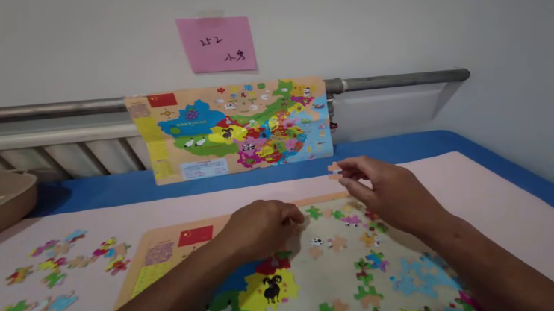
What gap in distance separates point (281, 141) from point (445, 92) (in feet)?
1.76

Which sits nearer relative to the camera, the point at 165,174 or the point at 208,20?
the point at 208,20

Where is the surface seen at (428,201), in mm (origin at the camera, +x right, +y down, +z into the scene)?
(170, 68, 267)

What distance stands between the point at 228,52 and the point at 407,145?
561 mm

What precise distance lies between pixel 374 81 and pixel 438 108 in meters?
0.32

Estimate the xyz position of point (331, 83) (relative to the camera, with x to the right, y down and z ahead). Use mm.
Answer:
(127, -221, 510)

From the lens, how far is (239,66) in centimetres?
51.3

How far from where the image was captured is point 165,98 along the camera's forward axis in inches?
19.44

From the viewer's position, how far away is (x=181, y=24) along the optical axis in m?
0.44

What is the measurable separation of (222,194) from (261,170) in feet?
0.41

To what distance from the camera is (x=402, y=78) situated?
1.707ft

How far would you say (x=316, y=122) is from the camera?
55.5 centimetres

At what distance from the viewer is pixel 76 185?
63.4cm

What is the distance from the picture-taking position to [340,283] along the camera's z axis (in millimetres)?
346

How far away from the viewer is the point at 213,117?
531 millimetres

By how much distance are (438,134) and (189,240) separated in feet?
2.14

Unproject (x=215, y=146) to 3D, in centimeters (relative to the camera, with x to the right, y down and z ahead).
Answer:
(-14.1, -2.9, 56.2)

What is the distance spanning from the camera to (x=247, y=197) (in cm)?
51.0

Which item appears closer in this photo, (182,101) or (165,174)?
(182,101)

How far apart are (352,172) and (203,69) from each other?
433 mm
